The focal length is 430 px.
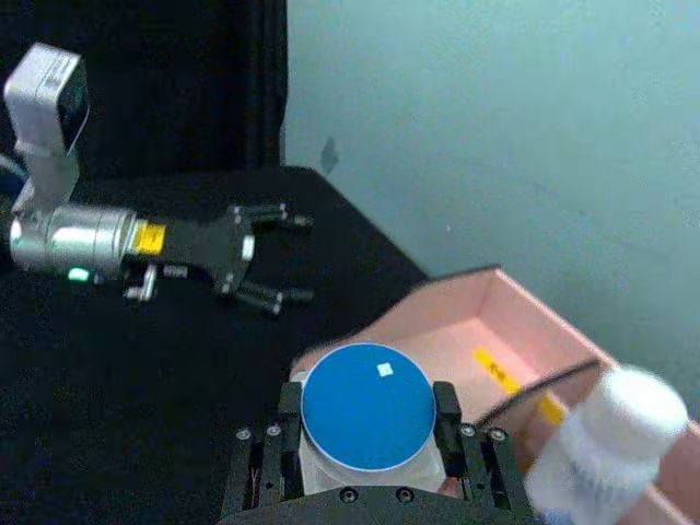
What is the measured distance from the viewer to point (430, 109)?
536 millimetres

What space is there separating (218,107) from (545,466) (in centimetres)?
85.1

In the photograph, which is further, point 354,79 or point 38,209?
point 354,79

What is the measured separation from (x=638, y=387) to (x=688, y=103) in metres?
0.229

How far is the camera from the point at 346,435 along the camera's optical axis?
0.145 metres

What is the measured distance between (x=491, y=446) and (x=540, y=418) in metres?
0.175

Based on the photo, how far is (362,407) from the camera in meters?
0.150

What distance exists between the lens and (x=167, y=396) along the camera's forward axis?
15.15 inches

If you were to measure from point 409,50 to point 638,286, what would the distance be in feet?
1.260

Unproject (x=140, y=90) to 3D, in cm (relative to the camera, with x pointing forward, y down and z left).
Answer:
(77.5, -31.3, 37.5)

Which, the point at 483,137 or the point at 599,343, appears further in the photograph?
the point at 483,137

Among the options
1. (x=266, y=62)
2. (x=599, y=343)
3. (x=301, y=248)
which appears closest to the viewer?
(x=599, y=343)

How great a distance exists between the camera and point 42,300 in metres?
0.465

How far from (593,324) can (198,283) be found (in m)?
0.429

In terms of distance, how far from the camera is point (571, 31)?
36.2cm

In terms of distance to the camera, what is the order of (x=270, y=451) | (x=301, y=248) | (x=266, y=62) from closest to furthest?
(x=270, y=451) < (x=301, y=248) < (x=266, y=62)

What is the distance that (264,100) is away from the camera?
0.895 m

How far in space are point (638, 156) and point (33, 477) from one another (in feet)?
1.705

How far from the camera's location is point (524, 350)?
0.350 meters

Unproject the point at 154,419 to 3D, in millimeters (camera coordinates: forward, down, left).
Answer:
(365, 134, 164)

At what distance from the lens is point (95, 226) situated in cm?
32.3

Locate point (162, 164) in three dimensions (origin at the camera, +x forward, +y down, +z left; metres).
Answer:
(0.861, -0.197, 0.371)

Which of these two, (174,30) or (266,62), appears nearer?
(174,30)
